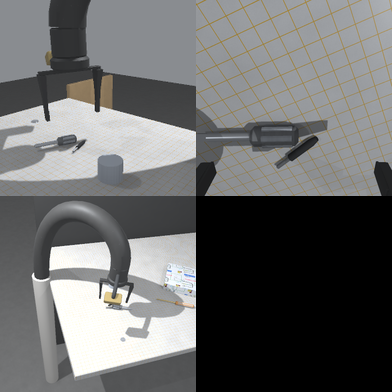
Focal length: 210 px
Tell me how far into the scene the plug at pixel (299,151) sits, measured from the camera. I need it in centimeters. No need to be exact.
19
What's the distance between the screwdriver at pixel (257,136) and the point at (314,147), in centimeters? No need to be exact.
6
Need depth of the screwdriver at pixel (257,136) from the camera. I need it in centimeters. No need to be exact.
17
Tell me the distance from the camera to the point at (314,147). I need it in centimeters. No need to be exact.
20
hey which is further back, the point at (363,81) or the point at (358,150)
point at (358,150)
What's the straight distance from the point at (350,54) over to the plug at pixel (299,151), in centimeters? No need to be exact.
10
Tell which is farther away: the point at (308,90) or the point at (328,148).
point at (328,148)
Estimate depth: the point at (381,111). I need it in centimeters. No need to be exact.
18
